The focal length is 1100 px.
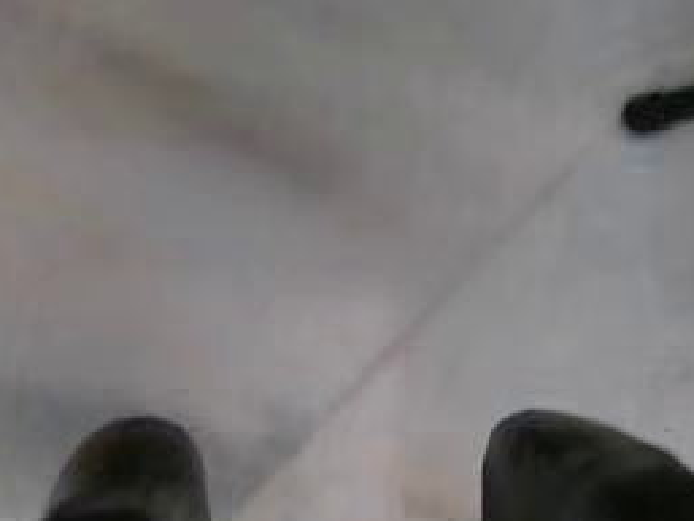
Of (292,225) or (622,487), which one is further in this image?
(292,225)

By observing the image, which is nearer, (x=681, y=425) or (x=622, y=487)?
(x=622, y=487)

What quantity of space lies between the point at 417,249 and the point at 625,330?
0.435 feet

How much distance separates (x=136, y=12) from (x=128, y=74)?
0.04 metres

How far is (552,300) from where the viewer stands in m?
0.67

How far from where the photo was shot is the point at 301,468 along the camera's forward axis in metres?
0.64

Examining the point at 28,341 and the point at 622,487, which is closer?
the point at 622,487

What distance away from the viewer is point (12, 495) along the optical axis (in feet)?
2.04

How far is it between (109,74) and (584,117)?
0.29 metres

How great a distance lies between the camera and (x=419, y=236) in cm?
66.6

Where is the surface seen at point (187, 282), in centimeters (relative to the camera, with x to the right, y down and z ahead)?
(-9.6, 1.4, 65.1)

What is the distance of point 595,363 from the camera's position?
0.66 meters

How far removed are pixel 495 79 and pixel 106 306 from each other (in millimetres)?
272

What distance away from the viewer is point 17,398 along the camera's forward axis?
2.076ft

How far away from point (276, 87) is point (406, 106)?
79mm

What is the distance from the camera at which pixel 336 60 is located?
679 millimetres

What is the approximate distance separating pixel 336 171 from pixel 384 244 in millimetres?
53

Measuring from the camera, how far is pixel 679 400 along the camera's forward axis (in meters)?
0.66

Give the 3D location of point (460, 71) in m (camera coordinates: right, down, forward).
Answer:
(0.067, -0.112, 0.684)

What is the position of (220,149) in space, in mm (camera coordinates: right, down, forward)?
(-77, -66, 666)

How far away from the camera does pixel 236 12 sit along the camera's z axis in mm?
680
